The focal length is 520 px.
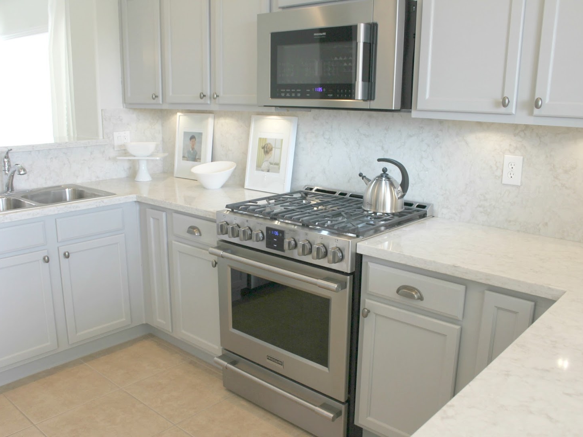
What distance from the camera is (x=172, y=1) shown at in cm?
317

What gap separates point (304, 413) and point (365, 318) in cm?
60

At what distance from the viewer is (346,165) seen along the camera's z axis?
2834 millimetres

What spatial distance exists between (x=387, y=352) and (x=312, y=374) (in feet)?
1.26

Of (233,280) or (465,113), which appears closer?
(465,113)

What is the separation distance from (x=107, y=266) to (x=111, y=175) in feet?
2.80

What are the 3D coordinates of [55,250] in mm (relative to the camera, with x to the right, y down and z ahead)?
(-1282, 171, 2842)

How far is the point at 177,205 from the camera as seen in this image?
9.34 feet

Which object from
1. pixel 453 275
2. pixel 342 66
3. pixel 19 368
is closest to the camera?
pixel 453 275

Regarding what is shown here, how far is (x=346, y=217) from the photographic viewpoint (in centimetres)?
235

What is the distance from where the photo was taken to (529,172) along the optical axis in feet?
7.34

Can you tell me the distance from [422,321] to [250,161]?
64.1 inches

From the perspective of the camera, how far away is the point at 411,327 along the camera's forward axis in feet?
6.58

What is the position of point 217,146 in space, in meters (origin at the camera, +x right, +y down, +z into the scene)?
(-0.50, -0.49, 3.54)

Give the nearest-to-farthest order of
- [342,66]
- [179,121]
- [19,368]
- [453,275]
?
1. [453,275]
2. [342,66]
3. [19,368]
4. [179,121]

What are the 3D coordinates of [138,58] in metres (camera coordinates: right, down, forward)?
(-1.02, -1.06, 3.47)

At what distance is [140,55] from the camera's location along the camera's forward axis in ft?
11.3

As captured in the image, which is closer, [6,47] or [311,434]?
[311,434]

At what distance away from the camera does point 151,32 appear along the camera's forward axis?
3.34 m

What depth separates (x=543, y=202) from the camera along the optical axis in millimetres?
2216

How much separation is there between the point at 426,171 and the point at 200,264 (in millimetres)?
1298

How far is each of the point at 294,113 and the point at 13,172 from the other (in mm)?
1683

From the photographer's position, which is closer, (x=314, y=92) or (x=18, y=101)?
(x=314, y=92)
